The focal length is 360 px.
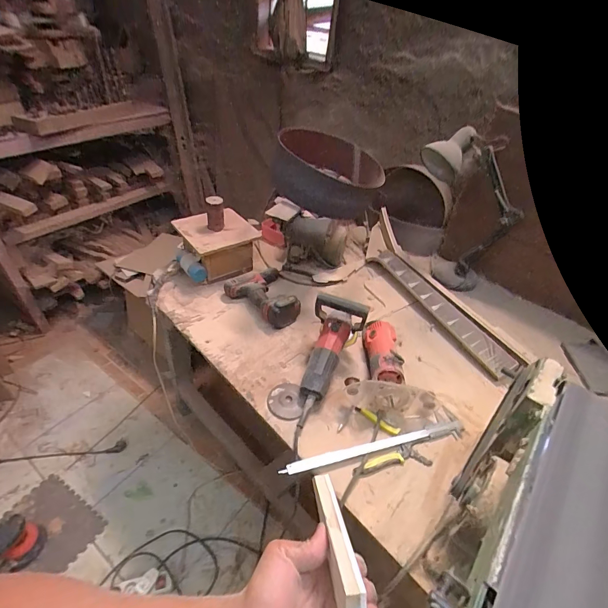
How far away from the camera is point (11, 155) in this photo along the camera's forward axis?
1353 mm

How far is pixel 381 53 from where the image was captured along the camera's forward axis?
3.740 feet

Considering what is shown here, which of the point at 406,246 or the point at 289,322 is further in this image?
the point at 406,246

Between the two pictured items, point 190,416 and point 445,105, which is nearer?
point 445,105

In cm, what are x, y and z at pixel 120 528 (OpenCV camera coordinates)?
(-60.2, 73.7, 117.1)

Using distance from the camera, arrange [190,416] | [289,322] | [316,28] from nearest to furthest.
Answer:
[289,322]
[190,416]
[316,28]

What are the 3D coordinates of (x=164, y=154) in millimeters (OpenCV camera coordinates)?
(-726, -783, 1867)

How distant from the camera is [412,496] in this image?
653 mm

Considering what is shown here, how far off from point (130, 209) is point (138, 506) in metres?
1.383

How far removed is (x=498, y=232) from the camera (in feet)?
3.371

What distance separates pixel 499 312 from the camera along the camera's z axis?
1068 mm

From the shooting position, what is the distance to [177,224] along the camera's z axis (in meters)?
1.019

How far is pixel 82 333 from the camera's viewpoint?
5.869 ft

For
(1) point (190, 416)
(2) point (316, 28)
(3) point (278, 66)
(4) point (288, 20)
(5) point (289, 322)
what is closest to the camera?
(5) point (289, 322)

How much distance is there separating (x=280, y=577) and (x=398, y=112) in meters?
1.299

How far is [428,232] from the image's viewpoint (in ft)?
3.827

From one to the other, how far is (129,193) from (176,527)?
151.1cm

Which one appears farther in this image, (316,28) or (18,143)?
(316,28)

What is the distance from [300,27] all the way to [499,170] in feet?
2.555

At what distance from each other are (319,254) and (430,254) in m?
0.423

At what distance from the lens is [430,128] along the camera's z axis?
1181 mm

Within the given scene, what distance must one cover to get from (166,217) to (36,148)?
0.660 m

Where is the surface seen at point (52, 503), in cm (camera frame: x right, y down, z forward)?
(-84.8, 67.5, 120.7)
